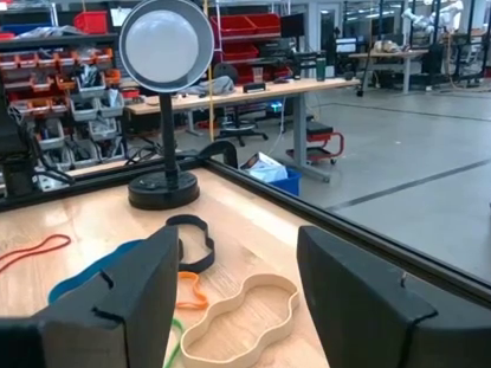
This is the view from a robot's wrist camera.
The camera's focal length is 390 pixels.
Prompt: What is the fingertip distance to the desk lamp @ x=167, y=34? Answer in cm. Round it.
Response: 43

